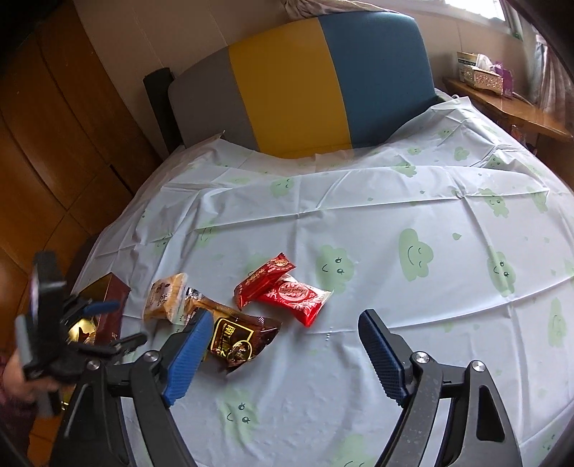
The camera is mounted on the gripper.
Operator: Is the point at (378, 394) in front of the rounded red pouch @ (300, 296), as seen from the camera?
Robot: Yep
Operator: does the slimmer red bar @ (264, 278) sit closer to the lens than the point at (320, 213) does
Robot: Yep
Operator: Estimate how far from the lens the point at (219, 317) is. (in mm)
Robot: 210 mm
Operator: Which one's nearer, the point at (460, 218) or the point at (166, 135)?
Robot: The point at (460, 218)
